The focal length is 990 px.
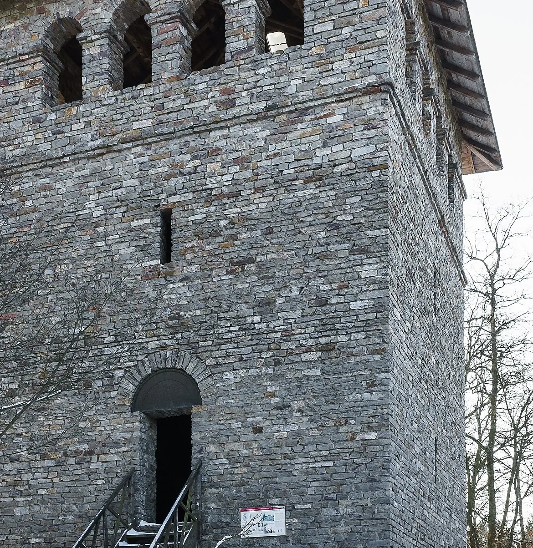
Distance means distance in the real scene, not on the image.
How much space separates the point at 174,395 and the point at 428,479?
4049 millimetres

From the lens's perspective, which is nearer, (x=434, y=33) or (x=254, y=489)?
(x=254, y=489)

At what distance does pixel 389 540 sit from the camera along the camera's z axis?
11595 mm

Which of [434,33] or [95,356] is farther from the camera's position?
[434,33]

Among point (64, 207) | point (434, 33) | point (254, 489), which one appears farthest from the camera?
point (434, 33)

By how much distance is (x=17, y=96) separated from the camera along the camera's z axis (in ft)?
50.4

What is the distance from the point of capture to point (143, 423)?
13.2 metres

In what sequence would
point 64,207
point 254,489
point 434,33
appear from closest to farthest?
point 254,489 < point 64,207 < point 434,33

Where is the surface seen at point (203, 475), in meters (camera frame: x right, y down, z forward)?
(-0.80, 2.54, 12.54)

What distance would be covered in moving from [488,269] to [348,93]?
12872 mm

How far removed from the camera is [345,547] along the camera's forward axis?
1167 cm

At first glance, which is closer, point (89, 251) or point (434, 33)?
point (89, 251)

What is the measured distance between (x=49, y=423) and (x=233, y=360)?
2825 mm

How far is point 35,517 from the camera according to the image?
13.2 meters

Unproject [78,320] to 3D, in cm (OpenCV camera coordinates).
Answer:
(-230, 57, 1202)

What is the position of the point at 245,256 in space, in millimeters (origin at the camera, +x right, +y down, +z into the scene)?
(-278, -236, 13221)

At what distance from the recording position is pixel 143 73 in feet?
59.1

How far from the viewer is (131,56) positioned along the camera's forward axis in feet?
57.5

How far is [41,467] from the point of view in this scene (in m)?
13.4

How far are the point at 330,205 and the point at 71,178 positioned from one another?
4.10 m

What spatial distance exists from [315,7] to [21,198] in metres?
5.22

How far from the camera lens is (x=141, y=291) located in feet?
44.8

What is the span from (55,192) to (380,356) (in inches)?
221
